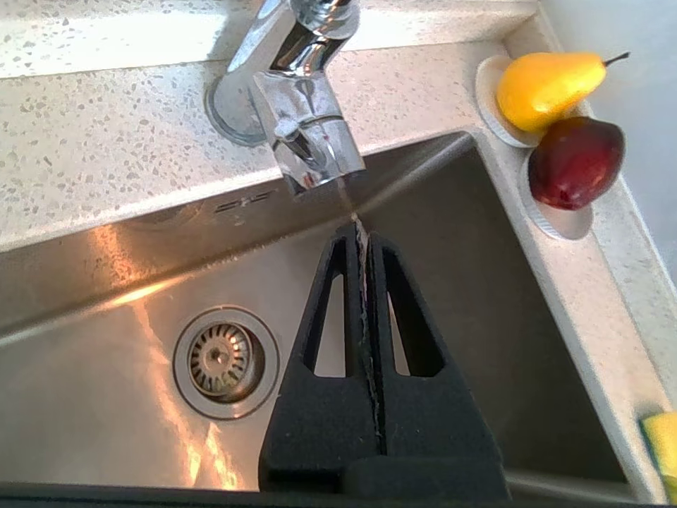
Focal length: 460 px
- Pick the farther one: point (100, 51) or point (180, 214).
- Point (180, 214).
- Looking at this photo, what's the depth of point (527, 232)? In centimetres, please. No need to be exact. Don't use digits.
- Forty-six centimetres.
- the depth at point (187, 169)? In centimetres, please. No need to be exact. Don't use digits.
- Twenty-nine centimetres.
- Which is farther from the spot the photo was taken from, point (218, 78) or point (197, 243)?
- Point (197, 243).
- How far back from the lens is point (143, 370)? In centimetres, please. No need to be exact. Don't use digits.
- Forty-five centimetres.
- I'd like to know the distance between point (218, 78) and point (180, 214). In centimetres, please. No need to be exact. Don't use digits.
- Ten centimetres.
